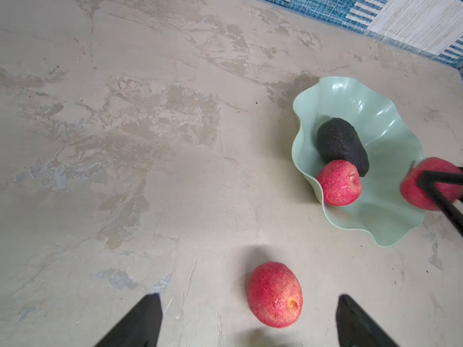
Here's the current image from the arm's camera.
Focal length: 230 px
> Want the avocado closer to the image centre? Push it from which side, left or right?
Right.
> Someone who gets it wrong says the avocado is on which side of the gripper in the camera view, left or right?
Left.
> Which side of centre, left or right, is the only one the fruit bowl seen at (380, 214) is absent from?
Left.
